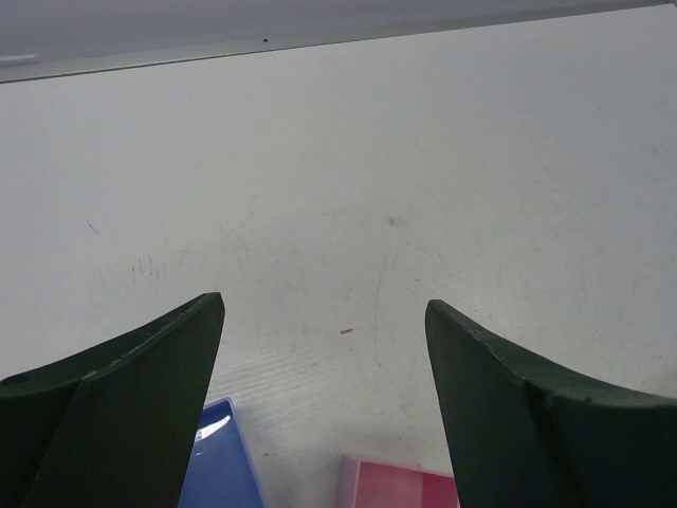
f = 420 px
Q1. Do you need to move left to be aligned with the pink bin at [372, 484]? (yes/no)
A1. No

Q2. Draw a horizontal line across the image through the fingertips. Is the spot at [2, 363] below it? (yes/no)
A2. Yes

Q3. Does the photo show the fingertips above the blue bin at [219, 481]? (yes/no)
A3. Yes

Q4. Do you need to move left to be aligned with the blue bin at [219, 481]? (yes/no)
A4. Yes

